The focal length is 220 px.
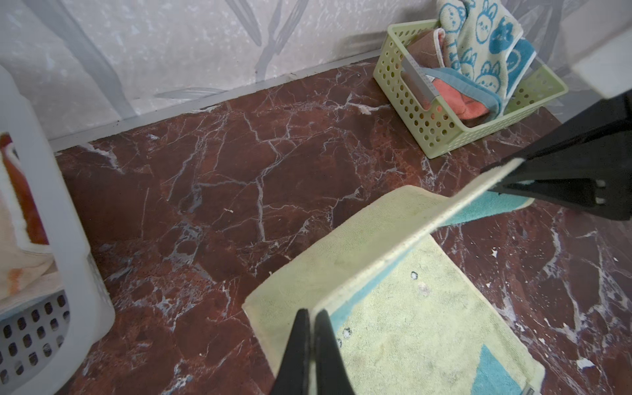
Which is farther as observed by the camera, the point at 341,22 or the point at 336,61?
the point at 336,61

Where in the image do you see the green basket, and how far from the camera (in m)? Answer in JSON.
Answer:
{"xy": [441, 126], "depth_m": 0.332}

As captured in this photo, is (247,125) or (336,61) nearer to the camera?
(247,125)

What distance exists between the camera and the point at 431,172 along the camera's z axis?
369mm

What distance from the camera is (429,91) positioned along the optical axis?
0.321 metres

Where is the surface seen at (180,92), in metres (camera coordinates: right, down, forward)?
(-0.202, -0.147, 0.334)

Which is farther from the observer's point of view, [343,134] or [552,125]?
[552,125]

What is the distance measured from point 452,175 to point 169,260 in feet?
1.398

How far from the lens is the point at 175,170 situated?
0.285 m

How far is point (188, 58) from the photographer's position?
0.305 meters

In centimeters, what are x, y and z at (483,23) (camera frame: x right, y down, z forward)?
(31.5, -30.2, 41.5)

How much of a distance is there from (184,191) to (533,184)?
1.138ft

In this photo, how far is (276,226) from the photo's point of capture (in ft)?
0.927

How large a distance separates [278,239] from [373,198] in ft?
0.483

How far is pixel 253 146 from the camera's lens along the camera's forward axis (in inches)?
12.64

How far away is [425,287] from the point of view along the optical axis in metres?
0.287

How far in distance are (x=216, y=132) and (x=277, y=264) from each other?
0.194 meters

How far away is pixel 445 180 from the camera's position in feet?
1.207
